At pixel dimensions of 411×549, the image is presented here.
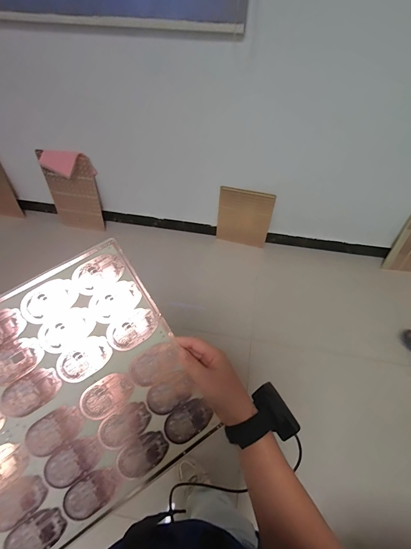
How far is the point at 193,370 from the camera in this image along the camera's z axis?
375 millimetres

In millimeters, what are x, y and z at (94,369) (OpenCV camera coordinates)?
(-148, 127, 374)

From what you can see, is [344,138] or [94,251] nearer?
[94,251]

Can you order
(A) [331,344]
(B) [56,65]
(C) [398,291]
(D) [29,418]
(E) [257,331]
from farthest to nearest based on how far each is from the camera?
(E) [257,331]
(A) [331,344]
(C) [398,291]
(B) [56,65]
(D) [29,418]

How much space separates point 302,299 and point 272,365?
0.49 metres

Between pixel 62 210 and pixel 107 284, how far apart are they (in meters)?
1.69

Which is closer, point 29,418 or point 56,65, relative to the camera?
point 29,418

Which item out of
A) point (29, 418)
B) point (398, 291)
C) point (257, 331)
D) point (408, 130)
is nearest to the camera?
point (29, 418)

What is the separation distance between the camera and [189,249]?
1.90 m

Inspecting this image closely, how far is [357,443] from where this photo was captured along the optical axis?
144.5 cm

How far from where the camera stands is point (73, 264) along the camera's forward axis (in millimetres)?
389

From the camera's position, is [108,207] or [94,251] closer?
[94,251]

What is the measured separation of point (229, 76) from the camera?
1.17 m

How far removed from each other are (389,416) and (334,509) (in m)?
0.51

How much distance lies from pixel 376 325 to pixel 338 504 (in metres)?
0.91

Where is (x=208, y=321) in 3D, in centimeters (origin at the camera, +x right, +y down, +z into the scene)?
(2.4, 33.0, 197.0)

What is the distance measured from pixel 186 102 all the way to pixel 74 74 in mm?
482

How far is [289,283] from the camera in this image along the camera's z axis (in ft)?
6.25

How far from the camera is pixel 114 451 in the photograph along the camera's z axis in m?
0.36

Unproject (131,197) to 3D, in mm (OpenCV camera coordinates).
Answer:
(-453, -476, 1732)

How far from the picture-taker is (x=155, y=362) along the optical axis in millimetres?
389

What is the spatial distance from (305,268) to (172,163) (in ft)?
3.50

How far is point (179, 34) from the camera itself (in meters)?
1.07
